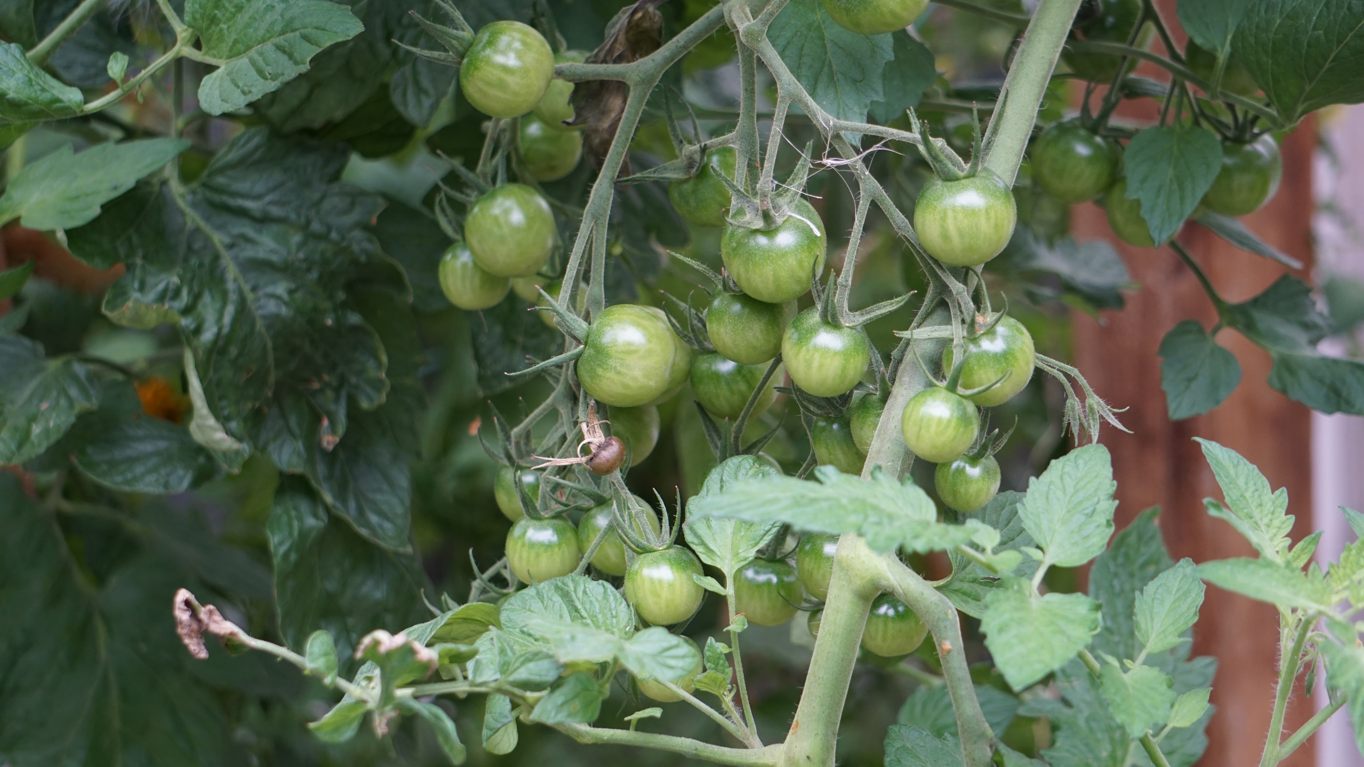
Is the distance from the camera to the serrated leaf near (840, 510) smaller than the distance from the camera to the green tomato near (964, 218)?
Yes.
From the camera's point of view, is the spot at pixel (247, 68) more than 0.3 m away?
Yes.
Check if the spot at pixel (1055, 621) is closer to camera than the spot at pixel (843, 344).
Yes.
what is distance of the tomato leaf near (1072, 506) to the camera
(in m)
0.325
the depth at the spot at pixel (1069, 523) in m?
0.322
